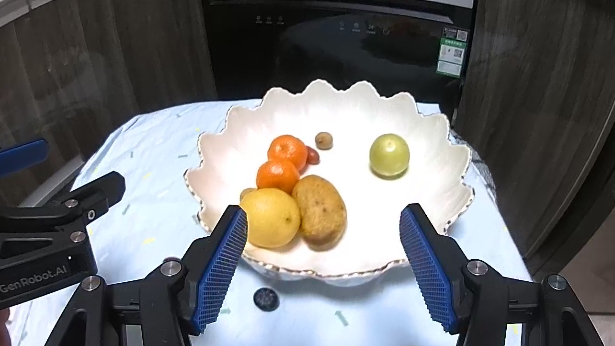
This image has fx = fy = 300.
If this photo were mirrored horizontally, which would appear on the right, the dimpled yellow citrus or the smooth green fruit at pixel (389, 152)?
=> the dimpled yellow citrus
Keeping the dimpled yellow citrus visible while masking the smooth green fruit at pixel (389, 152), from which side of the image should a card slide in: left or right?
=> right
